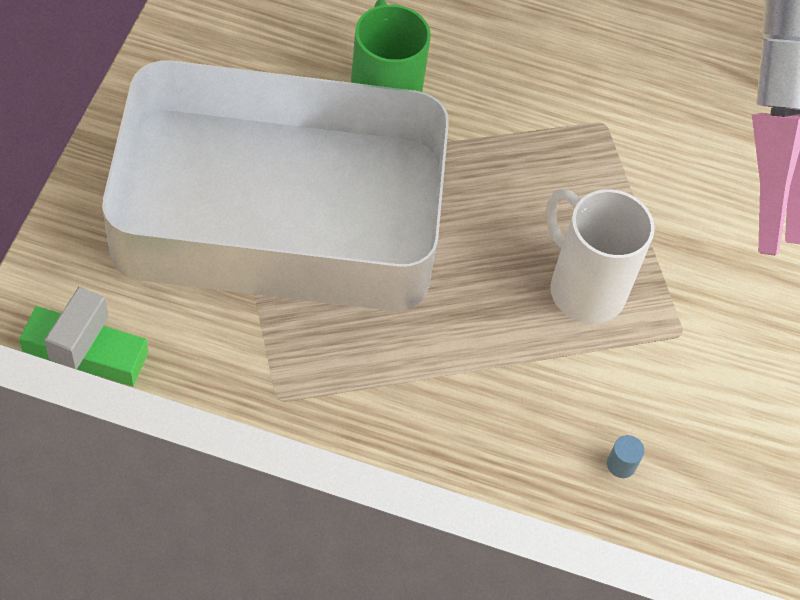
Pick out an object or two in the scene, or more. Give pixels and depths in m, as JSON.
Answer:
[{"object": "block", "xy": [76, 328], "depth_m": 1.252}]

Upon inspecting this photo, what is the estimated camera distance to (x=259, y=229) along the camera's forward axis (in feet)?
4.568

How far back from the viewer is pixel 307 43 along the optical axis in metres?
1.521

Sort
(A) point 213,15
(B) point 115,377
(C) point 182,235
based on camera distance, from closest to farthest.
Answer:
1. (B) point 115,377
2. (C) point 182,235
3. (A) point 213,15

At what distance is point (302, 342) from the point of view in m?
1.336

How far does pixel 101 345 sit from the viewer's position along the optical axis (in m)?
1.288

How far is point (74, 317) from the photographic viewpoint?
1257 mm

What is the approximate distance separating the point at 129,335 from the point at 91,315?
4.7cm

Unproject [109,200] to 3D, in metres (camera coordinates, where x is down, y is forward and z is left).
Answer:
(-0.090, 1.327, 0.262)

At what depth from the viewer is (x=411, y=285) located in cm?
132.9

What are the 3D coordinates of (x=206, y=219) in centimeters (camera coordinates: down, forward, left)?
(-7.6, 139.3, 18.3)

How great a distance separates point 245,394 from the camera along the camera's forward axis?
130.5 centimetres

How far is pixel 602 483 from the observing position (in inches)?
50.75

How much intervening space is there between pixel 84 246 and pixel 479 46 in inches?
18.35

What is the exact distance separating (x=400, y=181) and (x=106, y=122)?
29.6 cm

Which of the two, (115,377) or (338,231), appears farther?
(338,231)

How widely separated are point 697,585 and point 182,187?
85.0cm
